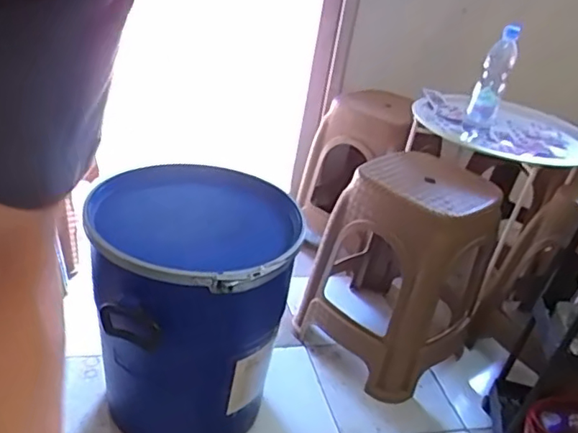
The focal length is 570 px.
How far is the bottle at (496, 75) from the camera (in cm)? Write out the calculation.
Endpoints: (515, 24), (474, 127)
True size: about 24.6 cm
Apparent size = sqrt((515 - 474)^2 + (127 - 24)^2) = 111 px
Distance = focal length * true size / apparent size = 570 * 24.6 / 111 = 126.3 cm
